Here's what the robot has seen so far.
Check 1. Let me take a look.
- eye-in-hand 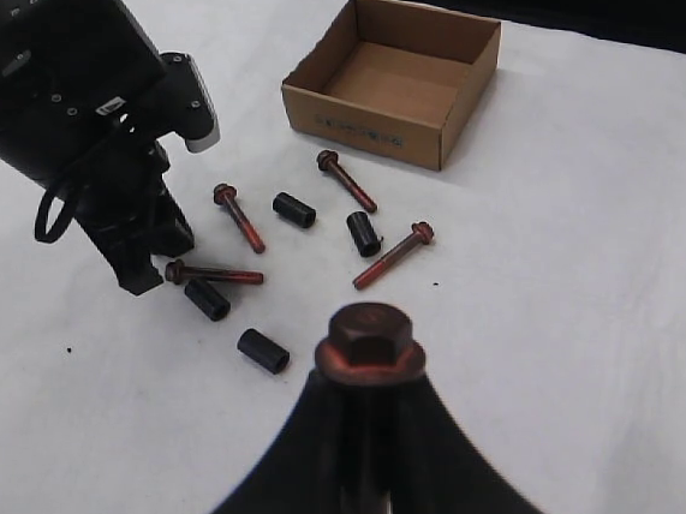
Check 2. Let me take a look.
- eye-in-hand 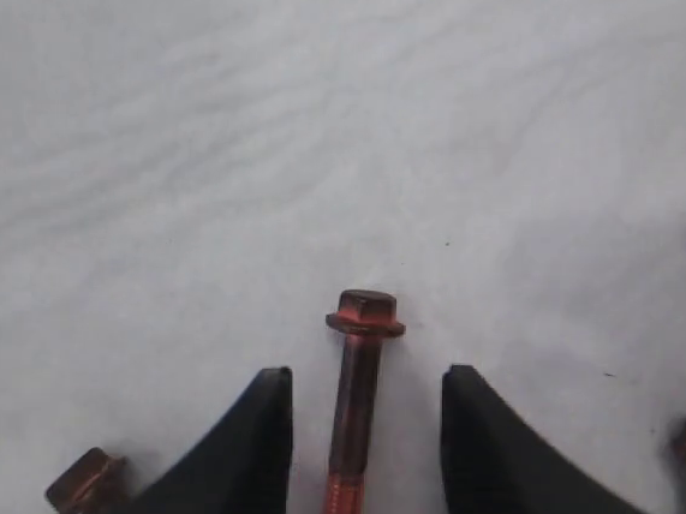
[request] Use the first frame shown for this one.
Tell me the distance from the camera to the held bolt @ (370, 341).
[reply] 9.5 centimeters
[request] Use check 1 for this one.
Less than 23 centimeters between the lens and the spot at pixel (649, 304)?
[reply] no
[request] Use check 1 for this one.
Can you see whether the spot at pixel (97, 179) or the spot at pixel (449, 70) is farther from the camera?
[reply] the spot at pixel (449, 70)
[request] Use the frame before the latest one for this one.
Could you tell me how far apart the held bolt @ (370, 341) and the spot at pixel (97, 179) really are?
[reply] 29.0 centimeters
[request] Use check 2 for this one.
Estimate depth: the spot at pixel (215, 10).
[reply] 15.8 centimeters
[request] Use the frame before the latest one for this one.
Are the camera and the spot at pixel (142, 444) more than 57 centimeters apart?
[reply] no
